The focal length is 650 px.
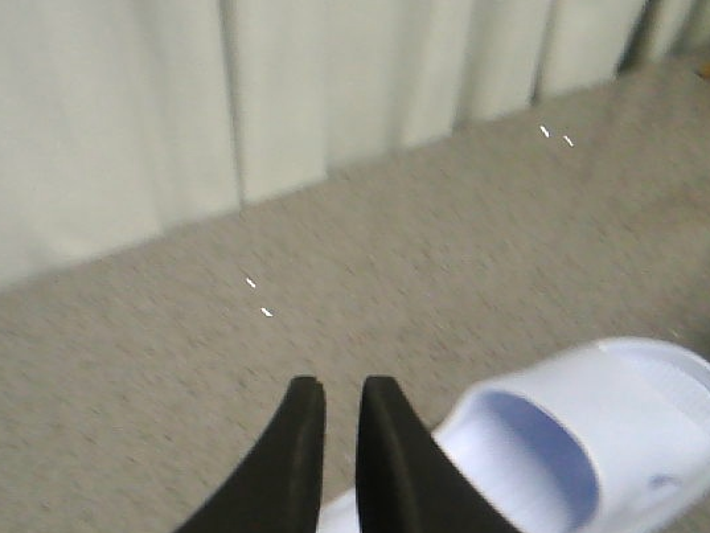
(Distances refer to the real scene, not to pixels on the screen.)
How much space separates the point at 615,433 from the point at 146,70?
359mm

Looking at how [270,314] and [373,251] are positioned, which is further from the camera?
[373,251]

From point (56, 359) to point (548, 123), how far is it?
56.3 cm

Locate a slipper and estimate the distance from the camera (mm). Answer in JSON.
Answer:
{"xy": [611, 435], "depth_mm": 330}

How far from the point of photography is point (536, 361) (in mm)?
485

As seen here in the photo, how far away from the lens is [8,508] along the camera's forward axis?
358 millimetres

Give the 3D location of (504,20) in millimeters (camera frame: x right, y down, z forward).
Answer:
(148, -244, 642)

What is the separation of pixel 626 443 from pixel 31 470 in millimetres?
320

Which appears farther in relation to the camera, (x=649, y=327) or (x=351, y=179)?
(x=351, y=179)

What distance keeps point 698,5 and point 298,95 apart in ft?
2.106

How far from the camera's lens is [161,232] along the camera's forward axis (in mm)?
529

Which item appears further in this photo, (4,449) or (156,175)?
(156,175)

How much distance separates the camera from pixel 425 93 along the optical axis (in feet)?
2.074

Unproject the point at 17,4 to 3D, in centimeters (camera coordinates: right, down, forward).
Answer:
(-18.9, -14.7, 36.1)

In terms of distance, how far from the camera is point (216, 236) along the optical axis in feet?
1.754

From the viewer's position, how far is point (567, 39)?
73.2 cm

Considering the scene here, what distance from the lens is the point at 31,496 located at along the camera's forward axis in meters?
0.364

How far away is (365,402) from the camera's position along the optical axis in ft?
0.336
